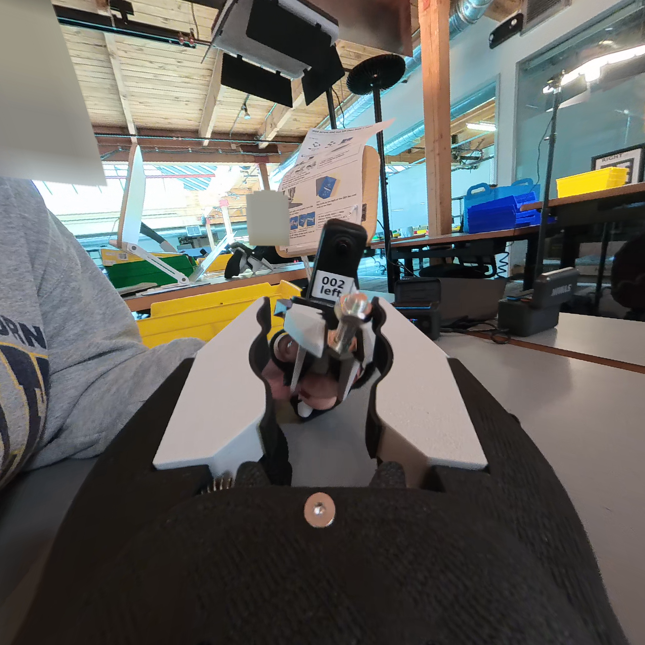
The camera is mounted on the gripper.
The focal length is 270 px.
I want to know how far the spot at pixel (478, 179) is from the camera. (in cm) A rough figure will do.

378 centimeters

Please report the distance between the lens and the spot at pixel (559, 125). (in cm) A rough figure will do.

276 centimeters

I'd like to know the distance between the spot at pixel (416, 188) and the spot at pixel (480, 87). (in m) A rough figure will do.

1.32 meters

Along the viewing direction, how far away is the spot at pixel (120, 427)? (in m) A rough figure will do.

0.26 meters

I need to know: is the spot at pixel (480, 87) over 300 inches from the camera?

No

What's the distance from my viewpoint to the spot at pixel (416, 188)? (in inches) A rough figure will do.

169 inches

